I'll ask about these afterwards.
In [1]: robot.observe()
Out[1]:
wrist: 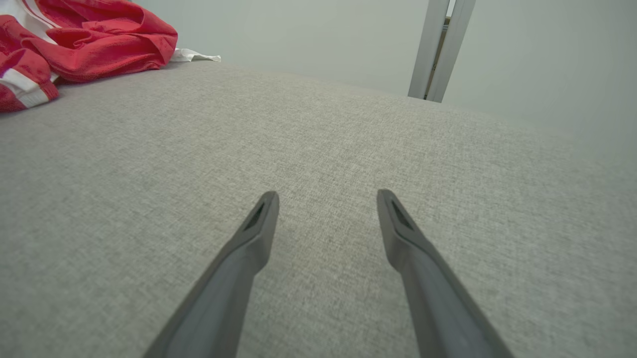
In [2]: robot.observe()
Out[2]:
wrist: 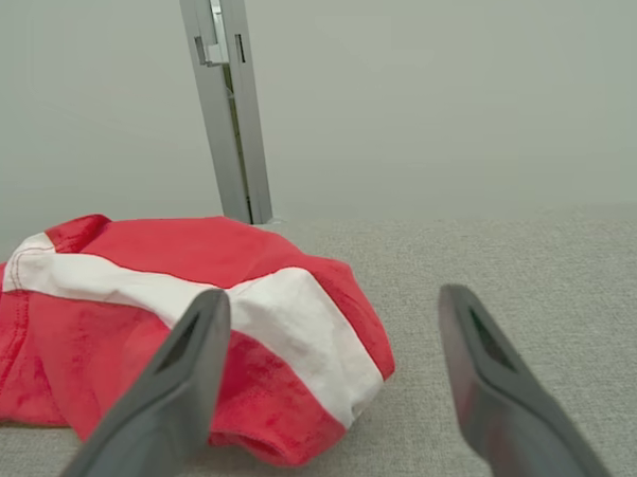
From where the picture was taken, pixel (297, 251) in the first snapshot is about 4.2 inches away.
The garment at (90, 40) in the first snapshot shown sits 11.0 inches from the camera.
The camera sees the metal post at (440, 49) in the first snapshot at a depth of 19.4 inches.
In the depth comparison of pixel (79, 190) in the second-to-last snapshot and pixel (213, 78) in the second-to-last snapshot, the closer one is pixel (79, 190) in the second-to-last snapshot.
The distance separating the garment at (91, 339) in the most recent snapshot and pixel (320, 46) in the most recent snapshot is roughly 20.7 inches.
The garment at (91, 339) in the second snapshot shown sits 10.3 inches from the camera.
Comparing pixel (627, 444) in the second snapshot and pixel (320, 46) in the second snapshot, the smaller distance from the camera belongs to pixel (627, 444) in the second snapshot.
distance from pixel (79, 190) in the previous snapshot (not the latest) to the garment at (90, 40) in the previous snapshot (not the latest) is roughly 10.4 inches
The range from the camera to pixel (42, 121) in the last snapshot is 29.2 inches.
